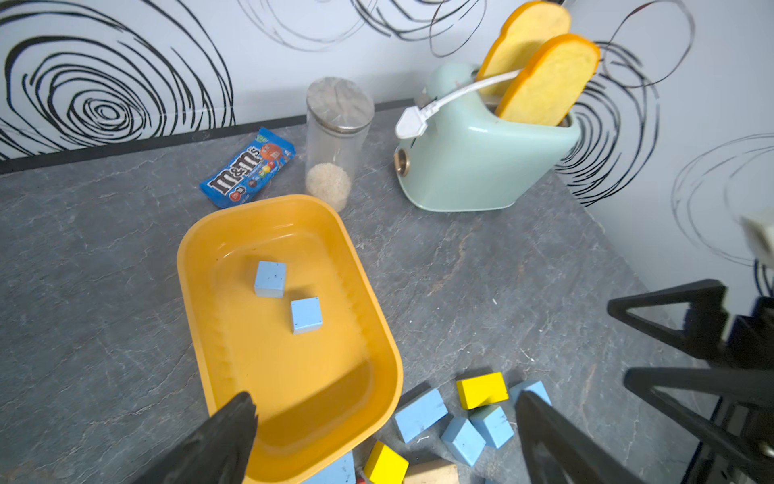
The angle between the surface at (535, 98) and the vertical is 11 deg.
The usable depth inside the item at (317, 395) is 6.2 centimetres.
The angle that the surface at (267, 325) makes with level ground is 1 deg.
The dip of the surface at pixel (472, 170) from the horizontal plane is 89 deg.
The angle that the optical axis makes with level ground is 58 deg.
